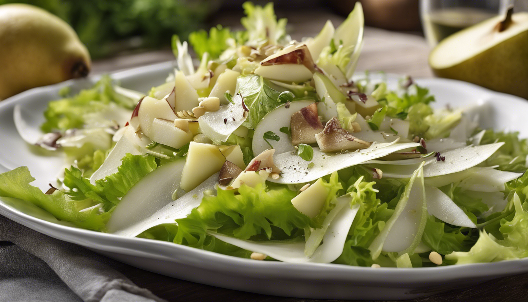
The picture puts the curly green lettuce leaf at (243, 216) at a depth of 326 millimetres.
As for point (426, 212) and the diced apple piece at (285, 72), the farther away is the diced apple piece at (285, 72).
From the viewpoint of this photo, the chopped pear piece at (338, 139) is 356 millimetres away.
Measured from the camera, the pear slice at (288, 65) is 389 millimetres away.
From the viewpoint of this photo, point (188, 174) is 345 millimetres away.
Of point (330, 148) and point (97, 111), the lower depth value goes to point (330, 148).
